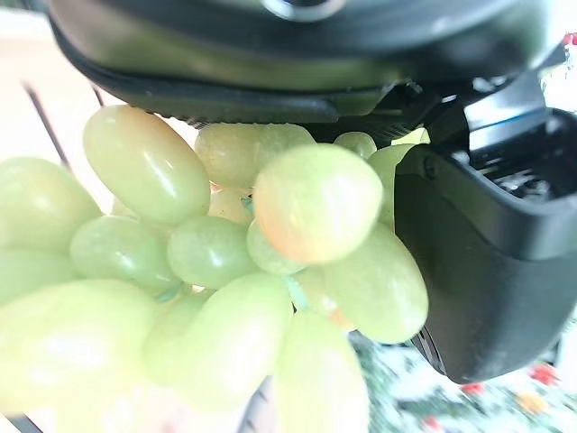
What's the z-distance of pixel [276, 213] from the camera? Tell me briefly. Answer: The depth of pixel [276, 213] is 62 millimetres.
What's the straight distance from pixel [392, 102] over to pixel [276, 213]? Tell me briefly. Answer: From pixel [392, 102] to pixel [276, 213] it is 37 millimetres.
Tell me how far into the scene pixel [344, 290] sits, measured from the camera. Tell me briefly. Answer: Looking through the camera, pixel [344, 290] is about 75 millimetres away.
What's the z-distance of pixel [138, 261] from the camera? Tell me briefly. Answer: Pixel [138, 261] has a depth from the camera of 69 millimetres.
